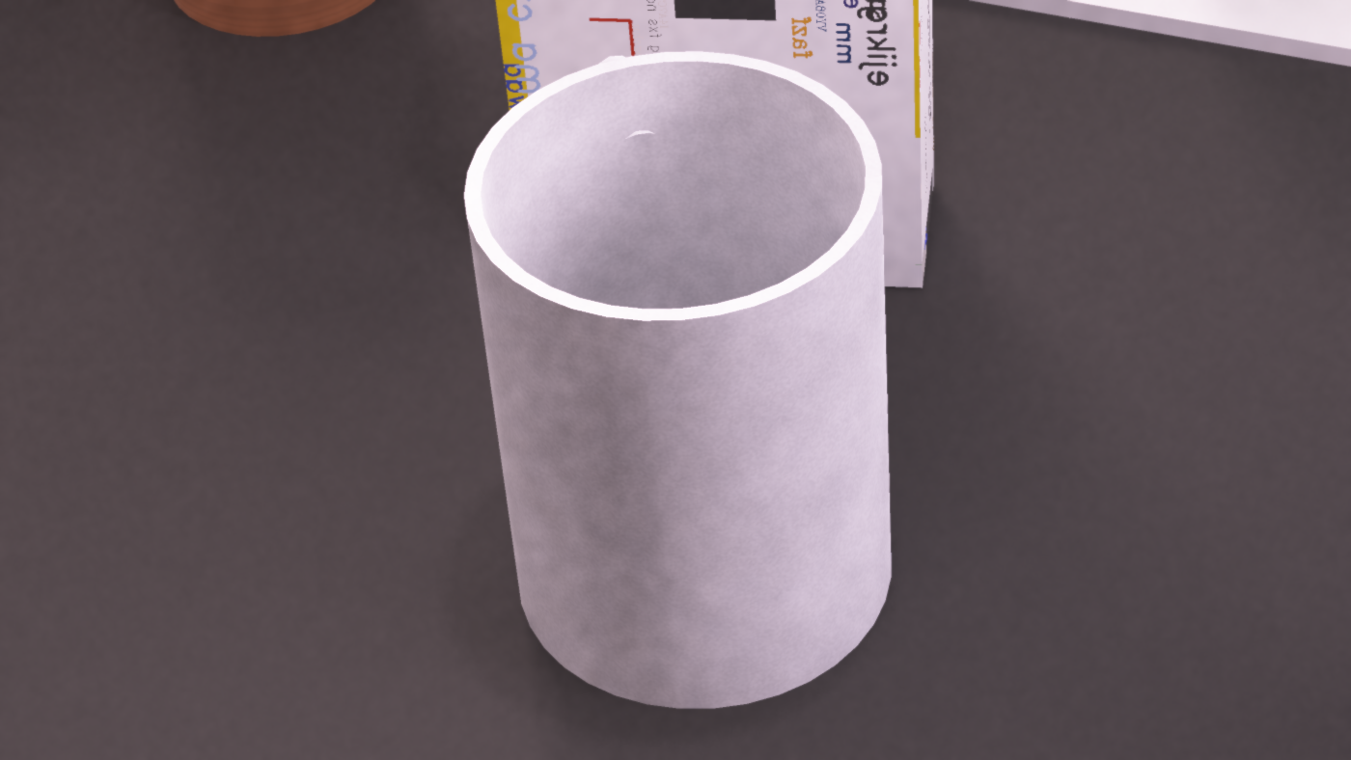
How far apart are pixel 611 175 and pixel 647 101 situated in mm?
18

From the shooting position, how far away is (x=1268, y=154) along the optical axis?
76.1 cm

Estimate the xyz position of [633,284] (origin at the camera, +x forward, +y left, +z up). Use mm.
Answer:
(667, 9, 20)

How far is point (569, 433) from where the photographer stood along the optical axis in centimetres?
60.3

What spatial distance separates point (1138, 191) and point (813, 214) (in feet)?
0.456

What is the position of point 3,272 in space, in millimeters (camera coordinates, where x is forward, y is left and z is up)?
(759, 158, 25)

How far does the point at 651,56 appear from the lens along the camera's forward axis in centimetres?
63.1

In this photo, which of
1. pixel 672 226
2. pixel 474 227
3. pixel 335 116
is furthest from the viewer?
pixel 335 116

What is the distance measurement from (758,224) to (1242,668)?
0.132 metres

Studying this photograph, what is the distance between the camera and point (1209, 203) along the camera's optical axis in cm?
75.0

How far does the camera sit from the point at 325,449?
70.8 centimetres

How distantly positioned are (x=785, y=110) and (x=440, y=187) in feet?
0.532

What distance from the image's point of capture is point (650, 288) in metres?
0.669

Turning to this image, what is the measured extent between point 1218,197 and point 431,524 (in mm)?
202

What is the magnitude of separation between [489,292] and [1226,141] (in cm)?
23.8

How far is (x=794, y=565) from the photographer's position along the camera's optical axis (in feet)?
2.054

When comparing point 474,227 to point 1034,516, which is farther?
point 1034,516

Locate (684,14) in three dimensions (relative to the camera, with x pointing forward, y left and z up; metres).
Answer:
(0.688, -0.002, 0.078)

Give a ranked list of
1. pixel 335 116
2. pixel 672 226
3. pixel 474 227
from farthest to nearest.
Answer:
pixel 335 116 > pixel 672 226 > pixel 474 227

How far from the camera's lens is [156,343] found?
0.737 metres

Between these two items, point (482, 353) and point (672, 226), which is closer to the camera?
point (672, 226)

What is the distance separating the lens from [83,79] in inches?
31.93
